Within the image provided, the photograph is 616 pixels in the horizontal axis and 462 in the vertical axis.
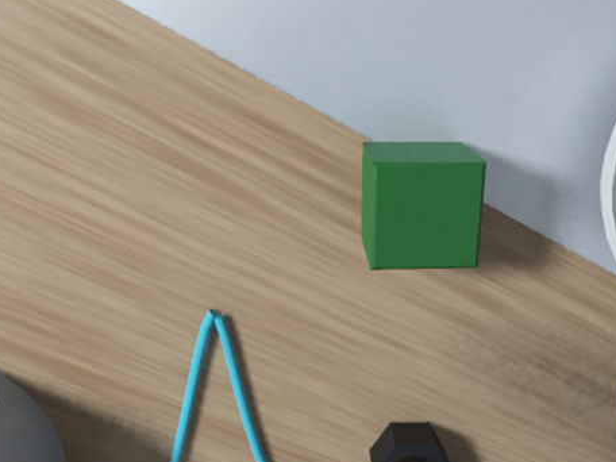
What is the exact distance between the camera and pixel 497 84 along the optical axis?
192mm

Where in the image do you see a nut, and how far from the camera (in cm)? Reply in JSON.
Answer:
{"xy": [408, 443], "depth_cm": 21.9}

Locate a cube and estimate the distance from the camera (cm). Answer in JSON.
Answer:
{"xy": [422, 204], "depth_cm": 17.0}

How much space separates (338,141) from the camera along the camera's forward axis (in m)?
0.196

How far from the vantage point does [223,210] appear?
0.204m

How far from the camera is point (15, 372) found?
22.3 cm

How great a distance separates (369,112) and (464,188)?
1.71 inches

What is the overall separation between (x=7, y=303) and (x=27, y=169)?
4.8 centimetres

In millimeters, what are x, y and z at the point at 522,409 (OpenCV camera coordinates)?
(82, 68, 230)

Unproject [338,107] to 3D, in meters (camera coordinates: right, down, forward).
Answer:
(0.010, -0.039, 0.194)

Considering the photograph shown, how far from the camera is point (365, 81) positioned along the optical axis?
0.628ft

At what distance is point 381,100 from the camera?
193mm

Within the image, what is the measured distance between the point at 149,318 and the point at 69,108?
7.3 centimetres

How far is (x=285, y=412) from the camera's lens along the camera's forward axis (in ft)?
0.753

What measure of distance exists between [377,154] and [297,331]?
0.075 meters

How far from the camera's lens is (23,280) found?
8.32 inches
